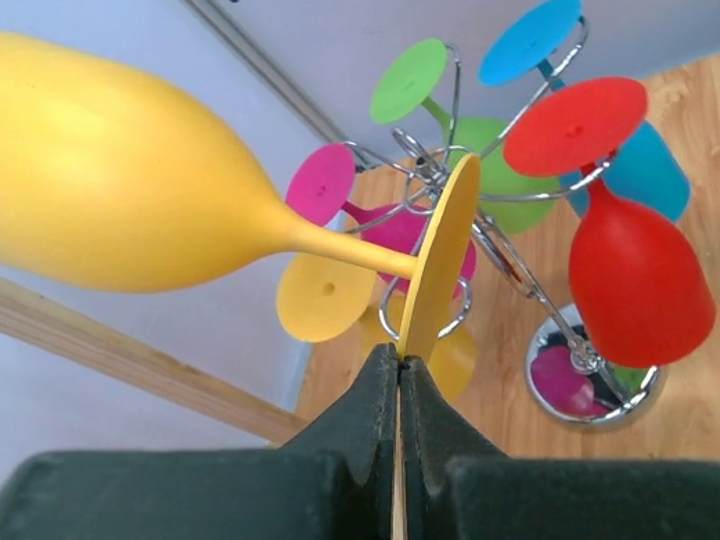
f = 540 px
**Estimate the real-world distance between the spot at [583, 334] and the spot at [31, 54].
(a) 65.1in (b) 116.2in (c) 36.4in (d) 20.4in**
(d) 20.4in

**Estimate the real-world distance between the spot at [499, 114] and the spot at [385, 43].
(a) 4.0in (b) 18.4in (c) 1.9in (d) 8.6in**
(d) 8.6in

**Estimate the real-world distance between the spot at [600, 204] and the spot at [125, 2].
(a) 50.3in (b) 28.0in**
(b) 28.0in

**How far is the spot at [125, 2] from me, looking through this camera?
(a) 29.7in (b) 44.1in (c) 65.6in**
(a) 29.7in

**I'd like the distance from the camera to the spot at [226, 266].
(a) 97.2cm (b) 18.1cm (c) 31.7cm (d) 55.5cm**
(b) 18.1cm

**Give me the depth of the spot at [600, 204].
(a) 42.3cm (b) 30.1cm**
(b) 30.1cm

